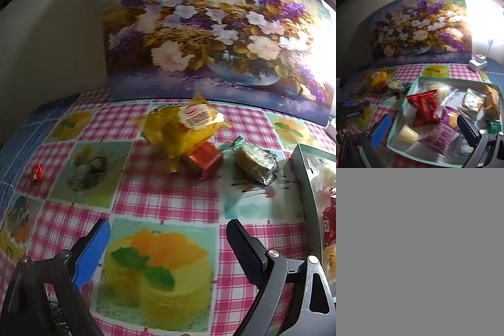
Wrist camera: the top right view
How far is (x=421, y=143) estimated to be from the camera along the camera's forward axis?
13.1 centimetres

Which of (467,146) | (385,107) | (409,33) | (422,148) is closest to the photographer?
(467,146)

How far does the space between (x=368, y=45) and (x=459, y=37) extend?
0.692 meters

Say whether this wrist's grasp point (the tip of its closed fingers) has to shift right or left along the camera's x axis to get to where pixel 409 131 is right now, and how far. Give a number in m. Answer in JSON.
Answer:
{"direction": "left", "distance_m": 0.030}

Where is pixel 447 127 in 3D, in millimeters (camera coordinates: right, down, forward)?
(52, 81, 126)

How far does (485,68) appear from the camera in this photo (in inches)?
11.39

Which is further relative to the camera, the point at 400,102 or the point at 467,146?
the point at 400,102

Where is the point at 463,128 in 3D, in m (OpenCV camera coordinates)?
(0.053, 0.054, 0.075)

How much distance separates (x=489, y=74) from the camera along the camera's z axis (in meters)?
0.257

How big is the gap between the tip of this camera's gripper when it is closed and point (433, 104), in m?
0.044

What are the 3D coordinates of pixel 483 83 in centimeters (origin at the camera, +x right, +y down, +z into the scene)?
(20.4, -0.5, 19.6)

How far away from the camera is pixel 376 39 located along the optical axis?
0.399m

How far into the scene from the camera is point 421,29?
0.320m

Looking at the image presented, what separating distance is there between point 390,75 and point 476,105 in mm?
379

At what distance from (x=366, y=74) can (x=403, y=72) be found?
13.22 inches

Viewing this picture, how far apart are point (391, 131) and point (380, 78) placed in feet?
0.706

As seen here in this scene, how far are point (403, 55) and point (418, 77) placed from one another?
0.212 metres

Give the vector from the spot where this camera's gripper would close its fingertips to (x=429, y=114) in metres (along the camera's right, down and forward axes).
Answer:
(0.013, 0.016, 0.031)

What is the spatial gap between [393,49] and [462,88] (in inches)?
15.89

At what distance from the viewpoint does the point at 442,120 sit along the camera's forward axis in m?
0.138

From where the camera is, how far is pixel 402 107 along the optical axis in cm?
19.8

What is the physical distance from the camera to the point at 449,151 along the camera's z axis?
0.115 meters

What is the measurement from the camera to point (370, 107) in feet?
0.854

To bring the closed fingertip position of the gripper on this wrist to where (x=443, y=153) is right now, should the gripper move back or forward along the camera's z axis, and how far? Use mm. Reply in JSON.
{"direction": "back", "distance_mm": 22}

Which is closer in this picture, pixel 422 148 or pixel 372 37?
pixel 422 148

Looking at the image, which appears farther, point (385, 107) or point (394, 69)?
point (394, 69)

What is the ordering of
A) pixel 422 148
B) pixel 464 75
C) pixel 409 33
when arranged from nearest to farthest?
pixel 422 148, pixel 464 75, pixel 409 33
